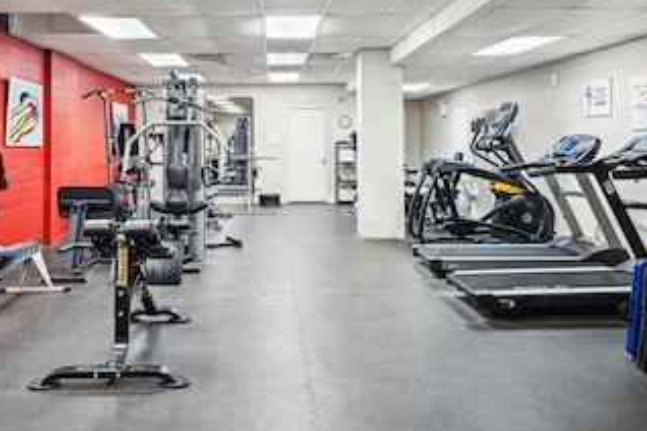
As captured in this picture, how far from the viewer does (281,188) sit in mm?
10407

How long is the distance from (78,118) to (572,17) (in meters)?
5.91

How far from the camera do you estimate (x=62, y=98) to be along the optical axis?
5961mm

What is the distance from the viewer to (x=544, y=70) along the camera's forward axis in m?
7.09

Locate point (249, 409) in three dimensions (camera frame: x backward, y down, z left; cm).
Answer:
(-249, 88, 37)

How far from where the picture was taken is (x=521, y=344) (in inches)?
134

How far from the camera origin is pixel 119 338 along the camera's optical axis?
283cm

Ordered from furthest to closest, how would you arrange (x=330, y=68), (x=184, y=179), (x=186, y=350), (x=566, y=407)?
(x=330, y=68) > (x=184, y=179) > (x=186, y=350) > (x=566, y=407)

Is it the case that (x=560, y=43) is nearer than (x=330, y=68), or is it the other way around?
(x=560, y=43)

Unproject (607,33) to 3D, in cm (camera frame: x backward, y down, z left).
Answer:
(-506, -185, -280)

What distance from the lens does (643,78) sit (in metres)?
5.36

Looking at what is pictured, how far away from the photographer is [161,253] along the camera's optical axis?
9.55 feet

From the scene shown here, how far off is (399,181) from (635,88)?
2.77m

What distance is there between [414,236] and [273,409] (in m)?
4.63

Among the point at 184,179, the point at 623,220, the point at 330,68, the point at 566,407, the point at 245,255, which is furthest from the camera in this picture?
the point at 330,68

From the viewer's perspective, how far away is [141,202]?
3880 millimetres

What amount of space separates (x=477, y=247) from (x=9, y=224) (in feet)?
15.7

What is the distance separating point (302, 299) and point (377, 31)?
295 centimetres

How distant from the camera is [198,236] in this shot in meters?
5.22

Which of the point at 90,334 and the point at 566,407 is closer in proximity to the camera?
the point at 566,407

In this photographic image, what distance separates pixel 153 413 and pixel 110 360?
50 centimetres

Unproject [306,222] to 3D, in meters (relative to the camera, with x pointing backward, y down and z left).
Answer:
(-8.13, 0.05, 0.32)
